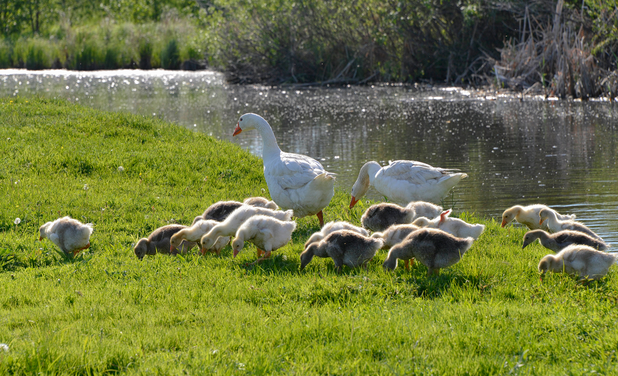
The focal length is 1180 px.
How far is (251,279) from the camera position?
11711mm

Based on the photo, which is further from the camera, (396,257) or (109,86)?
(109,86)

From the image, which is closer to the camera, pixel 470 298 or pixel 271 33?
pixel 470 298

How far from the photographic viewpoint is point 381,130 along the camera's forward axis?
39.5m

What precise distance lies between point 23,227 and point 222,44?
6102cm

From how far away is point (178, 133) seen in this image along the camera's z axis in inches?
1077

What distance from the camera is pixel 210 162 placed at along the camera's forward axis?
2275 cm

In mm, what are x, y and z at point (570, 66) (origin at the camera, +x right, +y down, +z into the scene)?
(10943, -5110, 49594)

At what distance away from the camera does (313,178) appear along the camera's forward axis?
16031mm

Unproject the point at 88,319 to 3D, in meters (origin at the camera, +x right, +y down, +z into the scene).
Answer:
(-1.79, 1.07, 9.65)

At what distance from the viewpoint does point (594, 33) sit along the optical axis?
53.8 m

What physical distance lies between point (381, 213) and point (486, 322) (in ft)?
18.9

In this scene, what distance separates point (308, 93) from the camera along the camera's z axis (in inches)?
2527

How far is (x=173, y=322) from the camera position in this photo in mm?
9750

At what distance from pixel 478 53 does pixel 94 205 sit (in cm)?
5246

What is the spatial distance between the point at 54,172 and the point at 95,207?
12.7 feet

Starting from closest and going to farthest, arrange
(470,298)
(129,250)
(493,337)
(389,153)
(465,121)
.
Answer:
1. (493,337)
2. (470,298)
3. (129,250)
4. (389,153)
5. (465,121)

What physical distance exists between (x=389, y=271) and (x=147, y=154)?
11855 mm

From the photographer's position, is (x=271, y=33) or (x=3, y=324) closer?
(x=3, y=324)

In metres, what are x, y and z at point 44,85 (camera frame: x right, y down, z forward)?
(-15.63, -6.09, 70.00)

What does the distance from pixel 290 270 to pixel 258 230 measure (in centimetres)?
68

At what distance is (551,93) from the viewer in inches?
2056

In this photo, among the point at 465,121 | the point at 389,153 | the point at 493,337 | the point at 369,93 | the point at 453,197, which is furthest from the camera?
the point at 369,93
